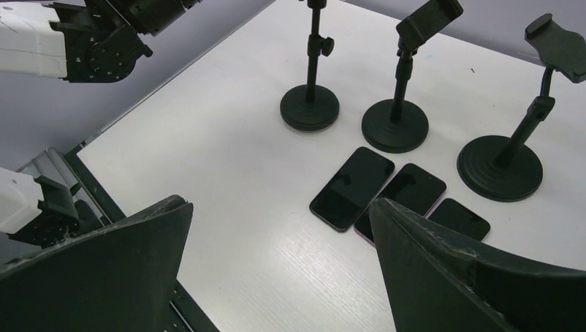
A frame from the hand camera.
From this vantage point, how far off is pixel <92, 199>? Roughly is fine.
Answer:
Roughly 0.58 metres
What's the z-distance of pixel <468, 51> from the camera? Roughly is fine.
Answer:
Roughly 0.63 metres
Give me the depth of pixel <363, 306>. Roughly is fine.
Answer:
Roughly 0.42 metres
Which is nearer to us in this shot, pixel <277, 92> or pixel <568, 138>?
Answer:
Pixel <568, 138>
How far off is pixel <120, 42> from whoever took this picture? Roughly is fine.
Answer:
Roughly 0.32 metres
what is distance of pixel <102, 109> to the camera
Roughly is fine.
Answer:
Roughly 0.71 metres
